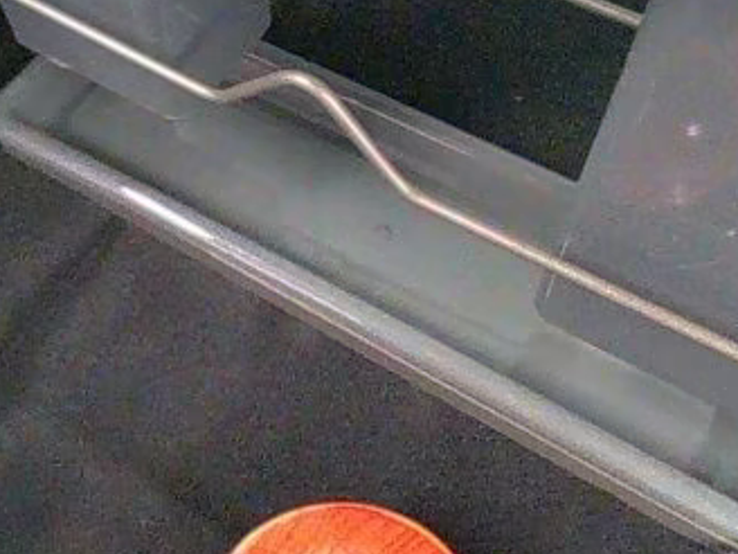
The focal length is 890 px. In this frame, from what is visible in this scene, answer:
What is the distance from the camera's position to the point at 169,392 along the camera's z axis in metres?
0.233

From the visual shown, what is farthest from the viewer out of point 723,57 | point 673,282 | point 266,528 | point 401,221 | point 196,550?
point 401,221

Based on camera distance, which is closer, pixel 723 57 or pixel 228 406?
pixel 723 57

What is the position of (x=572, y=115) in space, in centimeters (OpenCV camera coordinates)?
(6.2, -4.9, 28.1)

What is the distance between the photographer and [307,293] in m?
0.233

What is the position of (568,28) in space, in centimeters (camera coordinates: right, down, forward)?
(6.3, -8.0, 29.5)

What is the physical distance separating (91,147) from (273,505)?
0.374ft

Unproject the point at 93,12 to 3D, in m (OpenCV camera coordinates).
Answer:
(-0.064, -0.061, 0.201)

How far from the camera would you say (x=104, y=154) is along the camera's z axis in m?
0.249

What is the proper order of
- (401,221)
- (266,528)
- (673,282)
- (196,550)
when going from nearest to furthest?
1. (673,282)
2. (266,528)
3. (196,550)
4. (401,221)

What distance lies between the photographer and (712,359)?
180 millimetres

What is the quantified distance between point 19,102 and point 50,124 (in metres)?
0.013

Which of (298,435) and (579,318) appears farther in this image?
(298,435)

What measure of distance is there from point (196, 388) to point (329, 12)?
0.445 ft

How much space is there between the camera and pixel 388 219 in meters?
0.243

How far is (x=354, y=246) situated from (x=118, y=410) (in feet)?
0.253

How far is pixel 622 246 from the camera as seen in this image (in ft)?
0.553

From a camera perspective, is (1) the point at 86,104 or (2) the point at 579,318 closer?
(2) the point at 579,318

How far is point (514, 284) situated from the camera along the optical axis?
0.235 meters

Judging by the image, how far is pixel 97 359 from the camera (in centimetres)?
23.6

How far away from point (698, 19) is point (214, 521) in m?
0.160

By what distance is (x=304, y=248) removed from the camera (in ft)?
0.787

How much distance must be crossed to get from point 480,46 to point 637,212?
146mm
